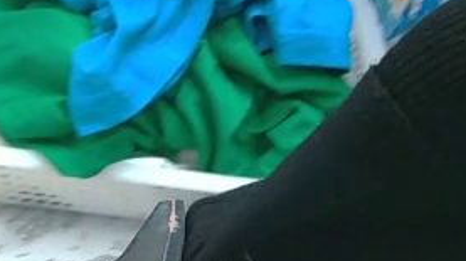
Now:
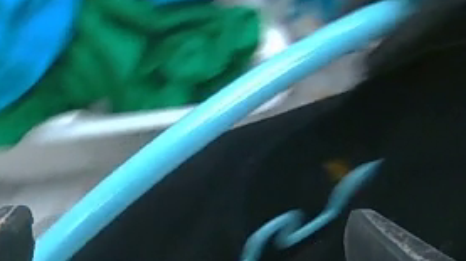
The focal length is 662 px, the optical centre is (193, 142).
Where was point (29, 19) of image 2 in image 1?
[143, 46]
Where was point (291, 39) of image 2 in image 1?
hidden
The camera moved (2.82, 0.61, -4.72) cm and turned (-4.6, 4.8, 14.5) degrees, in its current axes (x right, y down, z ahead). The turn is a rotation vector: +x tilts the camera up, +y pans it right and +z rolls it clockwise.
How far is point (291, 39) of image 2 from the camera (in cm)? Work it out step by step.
Match in image 1: hidden, so can't triangulate
Depth ≈ 51.2 cm
